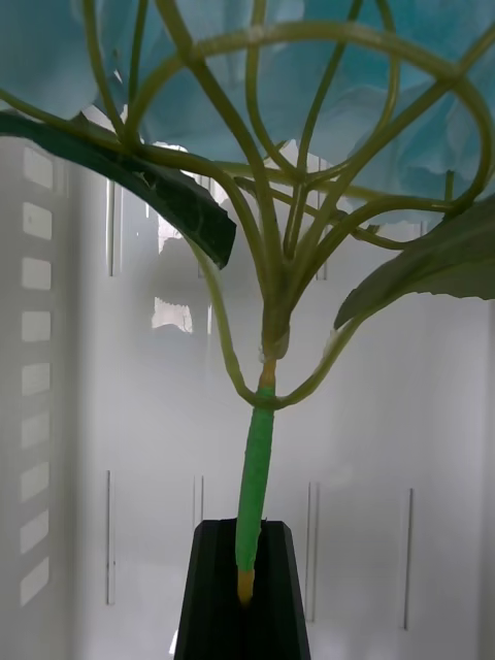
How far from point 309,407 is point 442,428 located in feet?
0.228

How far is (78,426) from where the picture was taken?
0.745 feet

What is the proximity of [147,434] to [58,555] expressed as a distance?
3.23 inches

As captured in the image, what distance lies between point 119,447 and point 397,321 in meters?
0.166

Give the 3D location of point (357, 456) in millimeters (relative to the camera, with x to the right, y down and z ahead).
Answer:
(59, 67, 213)

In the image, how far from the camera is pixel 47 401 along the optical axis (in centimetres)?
21.2

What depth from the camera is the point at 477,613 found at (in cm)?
20.9

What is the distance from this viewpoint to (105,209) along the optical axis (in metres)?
0.223

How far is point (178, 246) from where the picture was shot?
22.0 cm

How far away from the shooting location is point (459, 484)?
209mm

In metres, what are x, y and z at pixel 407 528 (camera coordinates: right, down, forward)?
(0.086, 0.105, 0.212)

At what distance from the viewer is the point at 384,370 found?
0.211 meters

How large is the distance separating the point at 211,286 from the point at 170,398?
0.066 m

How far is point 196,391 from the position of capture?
221 millimetres

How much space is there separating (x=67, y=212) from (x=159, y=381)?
10.5cm

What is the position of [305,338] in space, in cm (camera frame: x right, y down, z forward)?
(3.2, 0.5, 21.5)

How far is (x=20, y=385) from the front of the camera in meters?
0.194

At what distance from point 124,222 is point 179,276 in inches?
1.72
